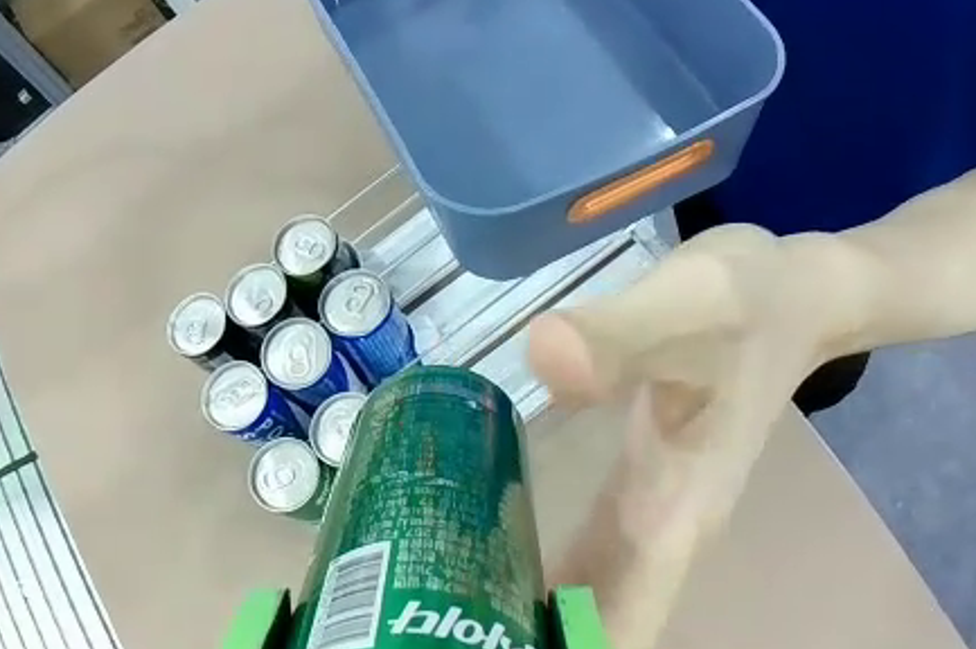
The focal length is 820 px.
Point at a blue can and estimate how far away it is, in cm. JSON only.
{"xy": [361, 312], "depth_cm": 58.1}
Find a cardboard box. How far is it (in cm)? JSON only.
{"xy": [84, 12], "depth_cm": 206.3}
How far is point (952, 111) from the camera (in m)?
0.398
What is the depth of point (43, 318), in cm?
92.6
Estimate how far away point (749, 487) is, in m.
0.584
